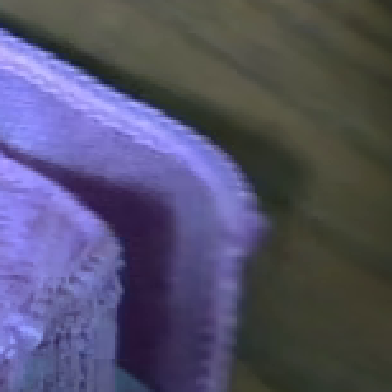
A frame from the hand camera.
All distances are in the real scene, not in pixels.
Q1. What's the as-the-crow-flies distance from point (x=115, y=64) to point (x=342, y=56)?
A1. 3.9 centimetres

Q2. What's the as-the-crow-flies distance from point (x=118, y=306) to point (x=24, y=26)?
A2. 4.9 centimetres

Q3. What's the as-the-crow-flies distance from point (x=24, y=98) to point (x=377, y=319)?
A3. 7.0 centimetres

